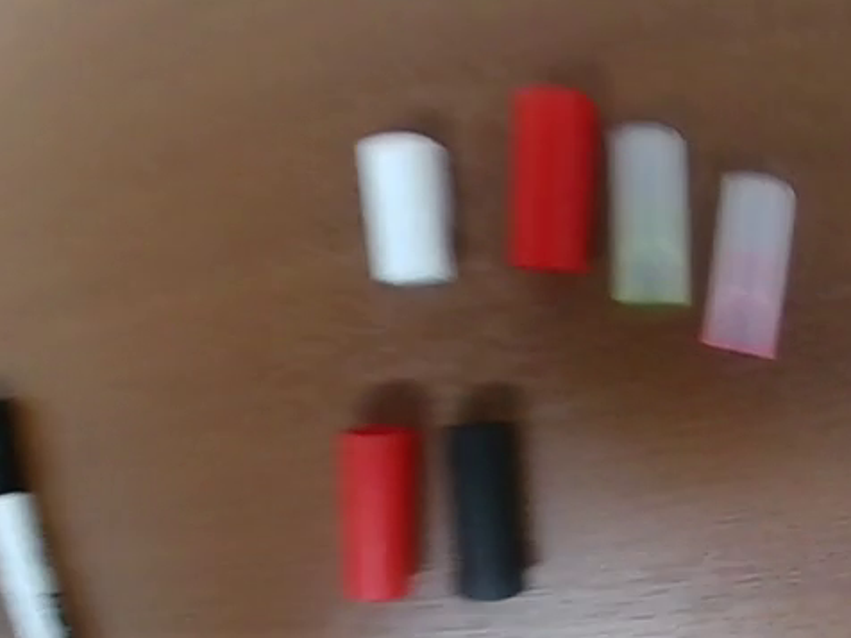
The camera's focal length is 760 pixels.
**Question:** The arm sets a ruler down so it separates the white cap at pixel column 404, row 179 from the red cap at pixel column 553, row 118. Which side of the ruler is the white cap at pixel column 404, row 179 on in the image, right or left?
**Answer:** left

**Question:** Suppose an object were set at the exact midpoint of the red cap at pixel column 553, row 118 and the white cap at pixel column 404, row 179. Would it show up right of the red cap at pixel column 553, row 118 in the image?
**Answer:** no

